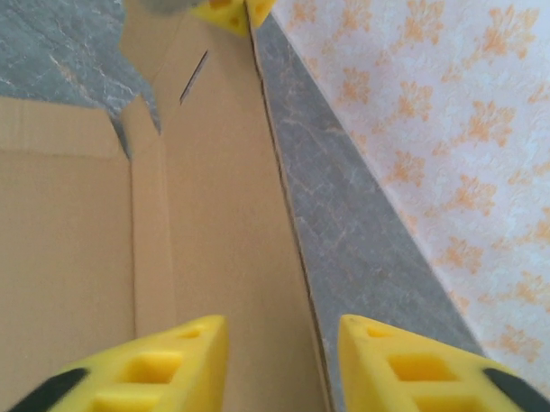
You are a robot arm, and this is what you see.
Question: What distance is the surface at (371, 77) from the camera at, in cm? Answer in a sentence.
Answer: Measured from the camera, the surface at (371, 77) is 48.3 centimeters away.

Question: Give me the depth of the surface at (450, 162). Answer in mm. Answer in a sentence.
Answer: The distance from the camera to the surface at (450, 162) is 448 millimeters.

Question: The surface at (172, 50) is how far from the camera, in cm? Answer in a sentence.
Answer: From the lens, the surface at (172, 50) is about 29.0 centimeters away.

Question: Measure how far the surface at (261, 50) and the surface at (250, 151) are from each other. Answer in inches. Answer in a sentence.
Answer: The real-world distance between the surface at (261, 50) and the surface at (250, 151) is approximately 14.0 inches.

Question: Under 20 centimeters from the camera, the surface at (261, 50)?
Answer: Nope

